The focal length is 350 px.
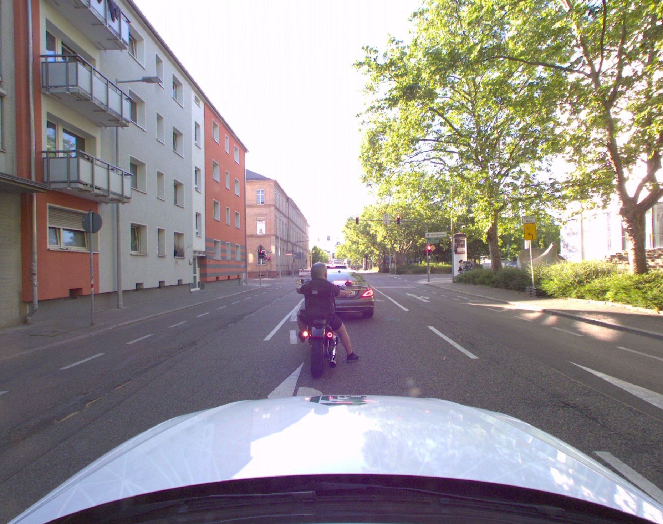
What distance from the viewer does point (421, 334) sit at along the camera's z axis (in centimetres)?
763

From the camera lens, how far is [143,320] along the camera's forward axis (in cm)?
1102

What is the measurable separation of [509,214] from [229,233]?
19.9 metres

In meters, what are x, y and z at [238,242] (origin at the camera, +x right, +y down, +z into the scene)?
(-7.87, -1.61, 29.40)

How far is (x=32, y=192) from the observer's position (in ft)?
30.2

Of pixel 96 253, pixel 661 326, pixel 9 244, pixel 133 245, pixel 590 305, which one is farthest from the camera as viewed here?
pixel 133 245

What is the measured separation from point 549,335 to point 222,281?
22.4 meters

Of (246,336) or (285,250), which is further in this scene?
(285,250)

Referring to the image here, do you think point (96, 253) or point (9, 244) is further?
point (96, 253)

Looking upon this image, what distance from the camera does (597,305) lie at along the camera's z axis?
1101cm

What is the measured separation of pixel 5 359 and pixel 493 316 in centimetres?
1142

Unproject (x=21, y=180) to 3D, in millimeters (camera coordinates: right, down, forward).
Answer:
(-7696, -2000, 8652)

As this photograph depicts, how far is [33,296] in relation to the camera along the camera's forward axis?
9550 millimetres

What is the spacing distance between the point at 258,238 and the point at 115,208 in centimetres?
3554

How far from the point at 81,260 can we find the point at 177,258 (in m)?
6.81

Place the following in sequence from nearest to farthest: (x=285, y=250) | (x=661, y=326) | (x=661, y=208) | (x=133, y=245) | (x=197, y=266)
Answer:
(x=661, y=326) → (x=133, y=245) → (x=197, y=266) → (x=661, y=208) → (x=285, y=250)

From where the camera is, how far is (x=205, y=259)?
22394 millimetres

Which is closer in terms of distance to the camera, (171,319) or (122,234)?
(171,319)

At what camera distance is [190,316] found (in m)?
11.5

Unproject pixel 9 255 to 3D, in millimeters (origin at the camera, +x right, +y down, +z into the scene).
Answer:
(-8513, -179, 9207)

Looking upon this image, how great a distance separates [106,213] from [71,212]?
1.30m

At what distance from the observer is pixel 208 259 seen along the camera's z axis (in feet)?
74.2

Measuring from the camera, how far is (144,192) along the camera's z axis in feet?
50.8
